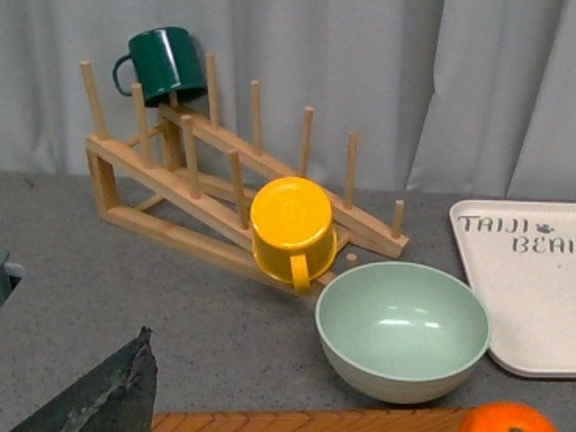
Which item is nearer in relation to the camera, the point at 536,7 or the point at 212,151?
the point at 536,7

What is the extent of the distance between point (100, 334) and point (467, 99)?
45.3 centimetres

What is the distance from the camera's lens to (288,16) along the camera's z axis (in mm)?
679

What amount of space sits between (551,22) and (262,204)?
0.39 metres

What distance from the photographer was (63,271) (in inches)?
24.75

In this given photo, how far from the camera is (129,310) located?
57.5 cm

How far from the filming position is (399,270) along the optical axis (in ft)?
1.75

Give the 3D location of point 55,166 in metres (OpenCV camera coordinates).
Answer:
(-0.287, -0.060, 0.814)

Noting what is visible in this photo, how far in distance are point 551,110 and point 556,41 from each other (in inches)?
3.07

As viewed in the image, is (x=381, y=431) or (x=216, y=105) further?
(x=216, y=105)

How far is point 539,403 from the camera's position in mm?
470

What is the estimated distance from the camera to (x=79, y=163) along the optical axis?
801 mm

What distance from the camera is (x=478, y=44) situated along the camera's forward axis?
660 millimetres

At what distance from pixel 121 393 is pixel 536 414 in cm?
34.0

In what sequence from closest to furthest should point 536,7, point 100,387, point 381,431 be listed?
point 100,387
point 381,431
point 536,7

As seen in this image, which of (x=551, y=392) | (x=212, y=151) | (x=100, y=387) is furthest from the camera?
(x=212, y=151)

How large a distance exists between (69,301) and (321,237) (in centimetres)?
24.7

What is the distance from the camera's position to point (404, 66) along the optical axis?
0.70 meters

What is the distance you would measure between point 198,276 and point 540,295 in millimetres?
336

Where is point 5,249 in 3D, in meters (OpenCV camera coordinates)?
(-0.282, 0.035, 0.657)

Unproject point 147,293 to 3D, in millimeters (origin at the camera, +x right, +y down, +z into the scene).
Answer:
(-129, 73, 596)

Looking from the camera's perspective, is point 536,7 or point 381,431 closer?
point 381,431

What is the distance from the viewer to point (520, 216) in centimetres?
72.2
